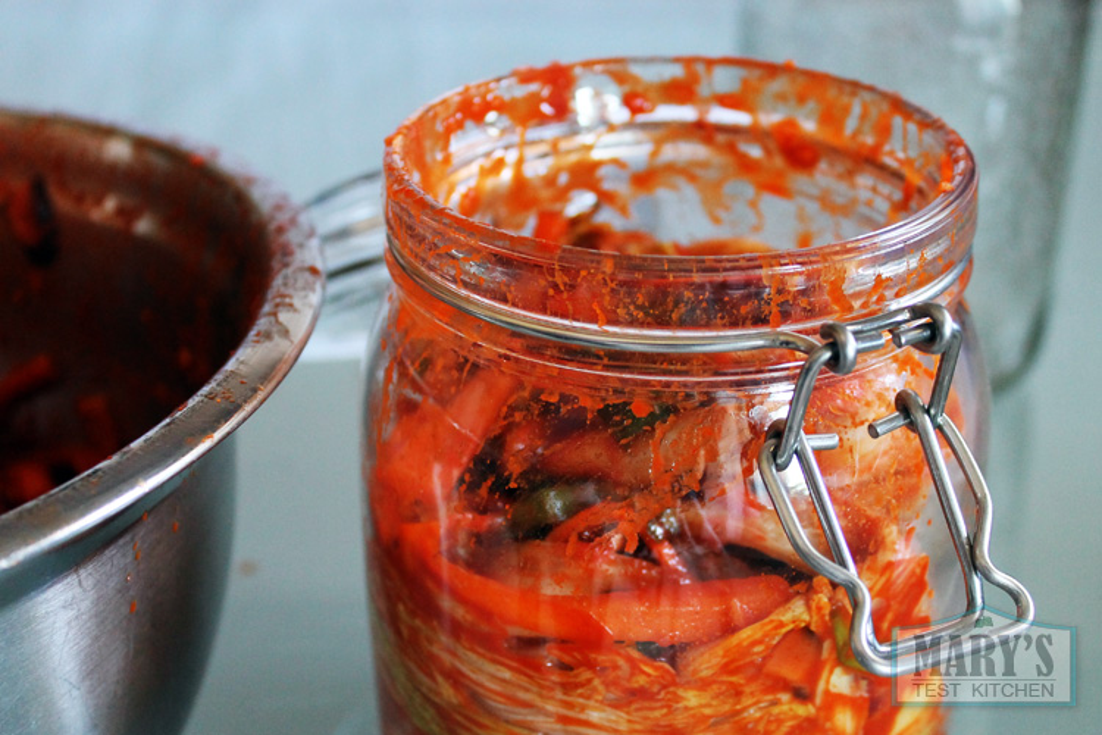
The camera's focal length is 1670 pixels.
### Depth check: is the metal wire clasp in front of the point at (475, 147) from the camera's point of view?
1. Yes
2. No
1

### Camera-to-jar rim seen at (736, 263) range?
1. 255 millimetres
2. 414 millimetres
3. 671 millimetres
1

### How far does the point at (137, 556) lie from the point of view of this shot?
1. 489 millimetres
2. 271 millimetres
2

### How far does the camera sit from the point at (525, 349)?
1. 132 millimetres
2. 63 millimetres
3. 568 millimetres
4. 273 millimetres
4

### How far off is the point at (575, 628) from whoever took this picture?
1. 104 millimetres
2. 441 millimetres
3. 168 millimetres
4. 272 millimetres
4

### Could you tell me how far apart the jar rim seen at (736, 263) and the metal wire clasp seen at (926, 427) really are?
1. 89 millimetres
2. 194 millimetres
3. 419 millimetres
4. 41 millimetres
4

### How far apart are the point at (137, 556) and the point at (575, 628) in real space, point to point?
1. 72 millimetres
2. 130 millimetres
1

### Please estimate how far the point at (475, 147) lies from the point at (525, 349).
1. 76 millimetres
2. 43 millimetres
1

